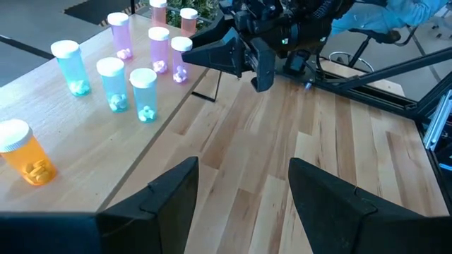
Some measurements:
Determine the lateral and vertical displacement of the end effector required to align it with the pink white-capped bottle at column 159, row 32 in the end effector's frame. A rough figure will do.
=> Roughly 10 centimetres left and 7 centimetres up.
Question for the scene: gripper goes 9 centimetres ahead in its facing direction — is the white cap at column 16, row 132 still beyond it?
=> no
The white cap at column 16, row 132 is to the right of the end effector, true?
=> no
What distance lies between the orange medicine bottle at column 22, row 152 and the tips of the gripper? A rough figure will do.
=> It's 18 centimetres.
Along the approach direction, how far is the pink white-capped bottle at column 159, row 32 past the fingertips? A rough figure will do.
=> 23 centimetres forward.
